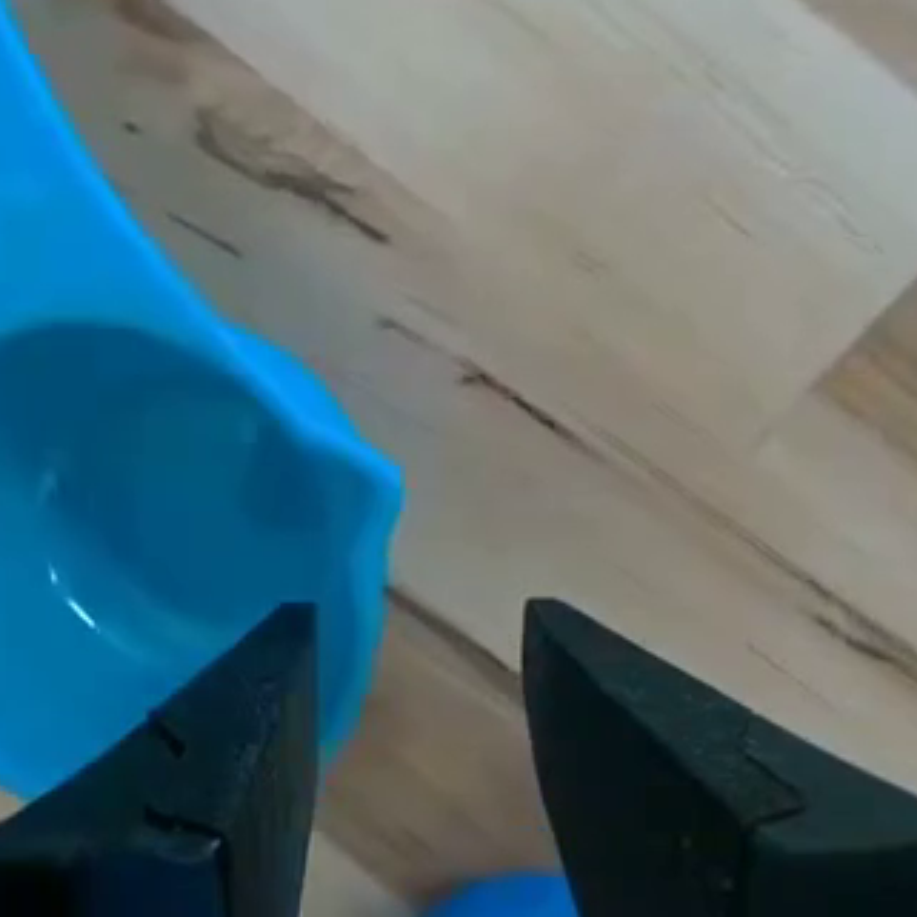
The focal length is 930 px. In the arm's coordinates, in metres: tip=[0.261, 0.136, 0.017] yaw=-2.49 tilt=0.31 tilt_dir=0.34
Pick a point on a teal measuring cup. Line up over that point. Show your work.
Teal measuring cup: at (118, 481)
Where the gripper would land: (469, 563)
Error right in the image ≈ -0.052 m
Error up in the image ≈ 0.009 m
Image right, in the arm's axes = (cos(yaw), sin(yaw)) = (cos(-2.49), sin(-2.49)) = (-0.795, -0.606)
Image up, in the arm's axes = (-sin(yaw), cos(yaw)) = (0.606, -0.795)
Move = error right · image right + error up · image up = -0.052 · (-0.795, -0.606) + 0.009 · (0.606, -0.795) = (0.047, 0.024) m
New position = tip + move = (0.261, 0.136) + (0.047, 0.024) = (0.308, 0.160) m
Distance to move = √(0.047² + 0.024²) = 0.053 m
Lined up to begin with (within 0.02 m)? 0.053 ≥ 0.02, so no
